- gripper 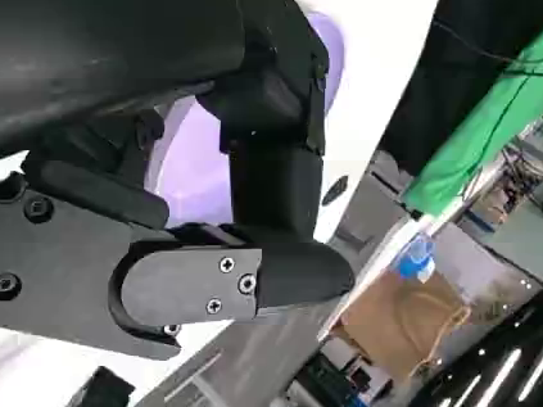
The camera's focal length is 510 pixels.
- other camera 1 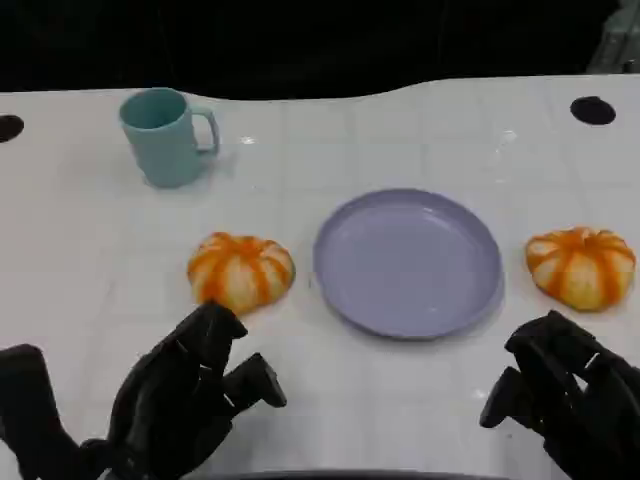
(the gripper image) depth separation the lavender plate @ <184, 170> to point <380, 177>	24.0 in
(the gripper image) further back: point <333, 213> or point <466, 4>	point <333, 213>
